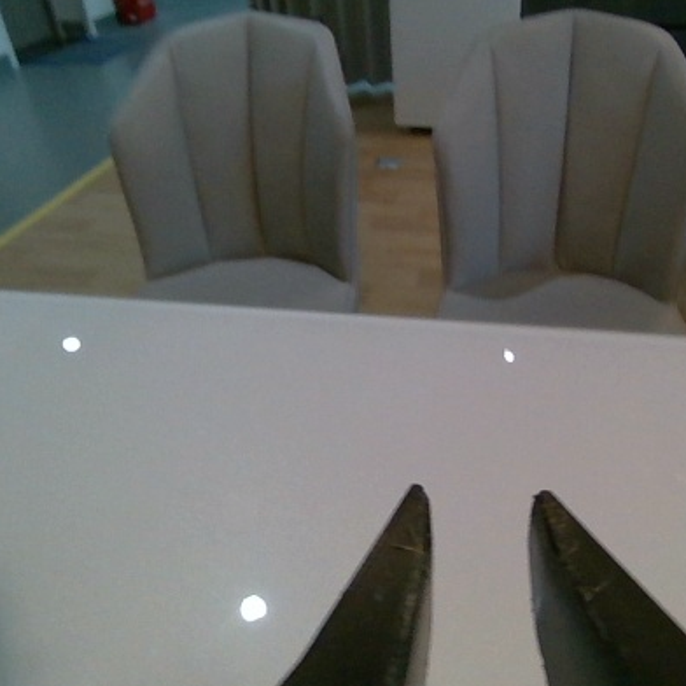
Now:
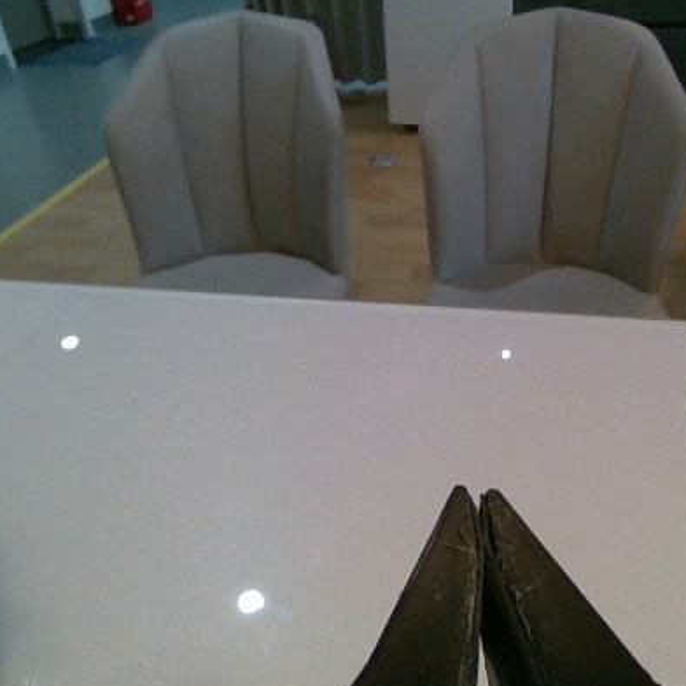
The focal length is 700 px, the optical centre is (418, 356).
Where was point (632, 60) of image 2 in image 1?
[651, 63]
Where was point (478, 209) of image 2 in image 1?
[492, 215]
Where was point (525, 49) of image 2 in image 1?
[543, 52]
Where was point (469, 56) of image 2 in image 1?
[485, 59]
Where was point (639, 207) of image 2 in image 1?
[658, 214]
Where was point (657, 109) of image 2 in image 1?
[678, 114]
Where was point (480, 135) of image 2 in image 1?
[495, 140]
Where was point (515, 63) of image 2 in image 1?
[532, 67]
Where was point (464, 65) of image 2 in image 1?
[480, 68]
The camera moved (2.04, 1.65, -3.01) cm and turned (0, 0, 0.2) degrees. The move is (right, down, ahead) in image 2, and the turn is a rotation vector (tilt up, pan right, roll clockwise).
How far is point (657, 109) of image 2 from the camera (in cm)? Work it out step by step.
In image 1: (678, 114)
Lens distortion: small
Without the rotation = (678, 114) rotated by (0, 0, -0.2) degrees = (677, 113)
Disparity in x = 677 - 657 = 20 px
Pixels from centre = 677 - 418 = 259 px
Depth = (focal length * move right - pixels from centre * move ahead) / disparity = (700 * 2.04 - 259 * (-3.01)) / 20 = (1428 - (-779.59)) / 20 = 2207.59 / 20 = 110.4 cm
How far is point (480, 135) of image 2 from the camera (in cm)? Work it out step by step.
In image 1: (495, 140)
Lens distortion: small
Without the rotation = (495, 140) rotated by (0, 0, -0.2) degrees = (494, 140)
Disparity in x = 494 - 480 = 14 px
Pixels from centre = 494 - 418 = 76 px
Depth = (focal length * move right - pixels from centre * move ahead) / disparity = (700 * 2.04 - 76 * (-3.01)) / 14 = (1428 - (-228.76)) / 14 = 1656.76 / 14 = 118.3 cm
